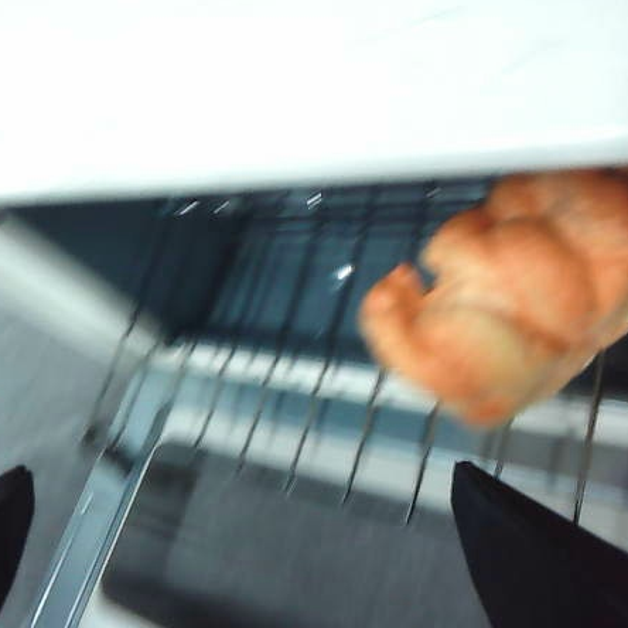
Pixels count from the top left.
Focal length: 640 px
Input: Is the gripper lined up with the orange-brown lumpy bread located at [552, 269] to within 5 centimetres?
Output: No.
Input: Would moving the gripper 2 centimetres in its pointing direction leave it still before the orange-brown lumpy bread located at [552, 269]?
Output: Yes.
